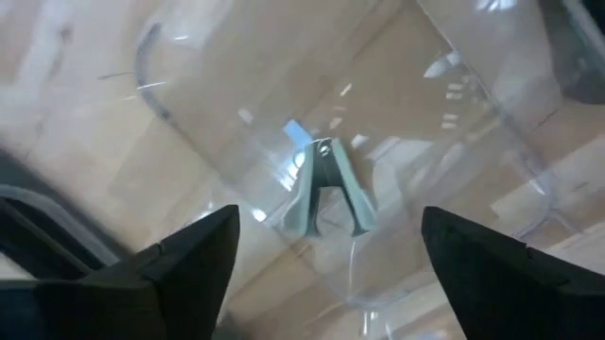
Input: Ignoring left-right and up-down, how far ahead of the fingers along the approach axis is the pale staple remover at (x=325, y=172)? In cm, please.
Output: approximately 7.4 cm
